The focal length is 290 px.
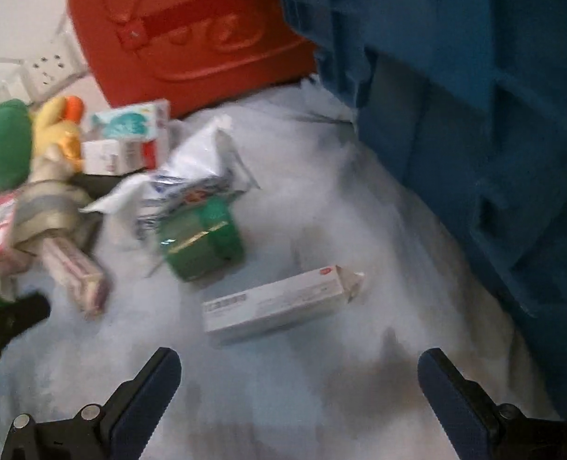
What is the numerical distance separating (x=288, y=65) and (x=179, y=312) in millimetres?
252

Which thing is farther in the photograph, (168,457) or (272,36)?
(272,36)

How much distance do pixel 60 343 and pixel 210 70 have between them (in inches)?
10.24

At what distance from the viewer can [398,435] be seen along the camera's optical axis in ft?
0.32

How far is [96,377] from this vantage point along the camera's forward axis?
13.5cm

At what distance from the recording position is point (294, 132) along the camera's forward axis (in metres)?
0.23

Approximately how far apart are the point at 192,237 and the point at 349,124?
15.7 centimetres

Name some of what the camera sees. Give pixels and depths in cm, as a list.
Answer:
- long white box (277, 302): 13.8 cm
- blue crate (516, 134): 4.7 cm
- green tape roll (202, 237): 14.3 cm
- red case (193, 26): 19.9 cm

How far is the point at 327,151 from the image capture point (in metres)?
0.21

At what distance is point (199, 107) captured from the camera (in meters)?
0.27

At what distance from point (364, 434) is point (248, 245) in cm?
12.0

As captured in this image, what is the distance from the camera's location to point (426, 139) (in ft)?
0.41

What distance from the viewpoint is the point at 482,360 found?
0.355 feet

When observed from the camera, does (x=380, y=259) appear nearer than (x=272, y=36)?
Yes

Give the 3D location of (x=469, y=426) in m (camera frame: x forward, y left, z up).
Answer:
(0.055, -0.052, -0.054)

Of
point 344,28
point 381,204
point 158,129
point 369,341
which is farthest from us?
point 158,129

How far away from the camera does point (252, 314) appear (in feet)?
0.45

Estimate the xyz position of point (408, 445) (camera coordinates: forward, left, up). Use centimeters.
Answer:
(9.5, -5.6, -9.6)
